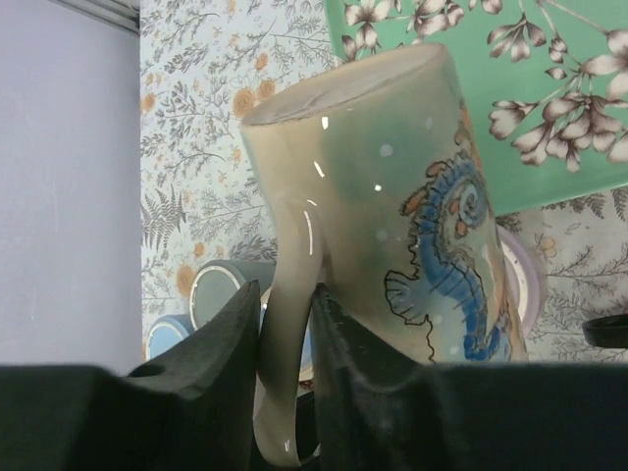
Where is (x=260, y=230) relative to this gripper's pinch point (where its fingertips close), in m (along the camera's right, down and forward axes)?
(-0.057, -0.027, 0.377)

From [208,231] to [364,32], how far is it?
12.53 inches

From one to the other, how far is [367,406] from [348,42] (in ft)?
1.505

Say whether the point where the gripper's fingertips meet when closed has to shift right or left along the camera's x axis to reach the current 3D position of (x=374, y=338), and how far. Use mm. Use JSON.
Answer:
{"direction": "right", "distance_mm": 24}

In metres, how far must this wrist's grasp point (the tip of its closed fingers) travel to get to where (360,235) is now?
0.036

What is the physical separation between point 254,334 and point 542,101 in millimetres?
325

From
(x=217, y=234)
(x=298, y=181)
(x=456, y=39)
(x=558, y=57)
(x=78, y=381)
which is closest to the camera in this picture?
(x=78, y=381)

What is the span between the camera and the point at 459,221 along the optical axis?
0.468 feet

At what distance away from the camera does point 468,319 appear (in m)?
0.151

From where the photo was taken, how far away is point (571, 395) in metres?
0.033

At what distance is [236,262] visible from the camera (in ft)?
1.489

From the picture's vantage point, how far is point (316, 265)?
12.5 centimetres

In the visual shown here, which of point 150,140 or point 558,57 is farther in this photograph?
point 150,140

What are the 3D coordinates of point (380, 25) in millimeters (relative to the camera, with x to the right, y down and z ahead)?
(66, -210, 429)

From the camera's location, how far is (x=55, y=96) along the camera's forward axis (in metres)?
0.636

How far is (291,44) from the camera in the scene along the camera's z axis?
502 millimetres

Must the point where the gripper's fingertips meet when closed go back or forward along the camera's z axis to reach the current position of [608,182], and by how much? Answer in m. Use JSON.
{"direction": "forward", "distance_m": 0.169}

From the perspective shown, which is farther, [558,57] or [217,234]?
[217,234]

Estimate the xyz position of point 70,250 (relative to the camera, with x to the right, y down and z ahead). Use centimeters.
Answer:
(-38.5, 2.4, 64.3)

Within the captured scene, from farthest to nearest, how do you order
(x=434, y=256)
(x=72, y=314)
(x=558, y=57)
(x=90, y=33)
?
(x=90, y=33) → (x=72, y=314) → (x=558, y=57) → (x=434, y=256)

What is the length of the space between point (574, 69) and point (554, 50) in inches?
0.86

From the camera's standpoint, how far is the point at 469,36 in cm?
37.8

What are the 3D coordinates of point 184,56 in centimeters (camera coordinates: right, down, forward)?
(-19.3, -26.8, 62.3)

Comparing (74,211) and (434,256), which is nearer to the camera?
(434,256)

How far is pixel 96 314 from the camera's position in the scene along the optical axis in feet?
2.208

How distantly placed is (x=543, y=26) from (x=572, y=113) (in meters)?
0.075

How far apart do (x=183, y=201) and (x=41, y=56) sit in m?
0.316
